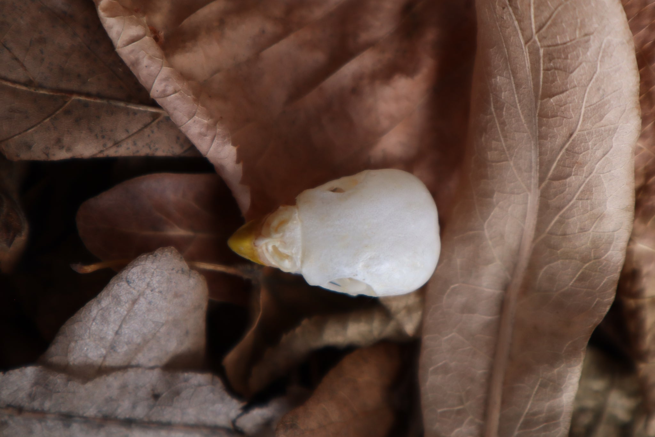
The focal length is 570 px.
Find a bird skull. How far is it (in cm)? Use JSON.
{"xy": [352, 234], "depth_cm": 7.3}
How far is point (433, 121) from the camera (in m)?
0.084
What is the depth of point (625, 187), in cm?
7.4
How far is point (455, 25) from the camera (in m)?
0.082
